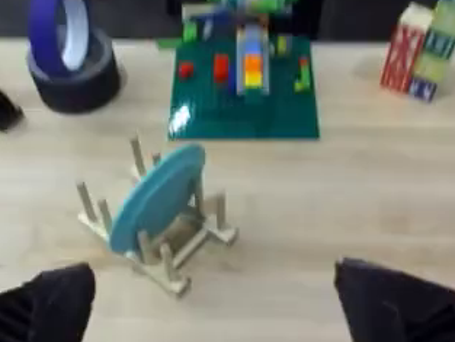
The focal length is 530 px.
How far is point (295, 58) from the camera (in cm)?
61.5
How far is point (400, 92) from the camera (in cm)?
58.9
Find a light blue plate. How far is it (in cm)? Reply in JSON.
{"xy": [164, 189], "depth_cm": 40.8}
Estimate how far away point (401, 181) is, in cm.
52.6
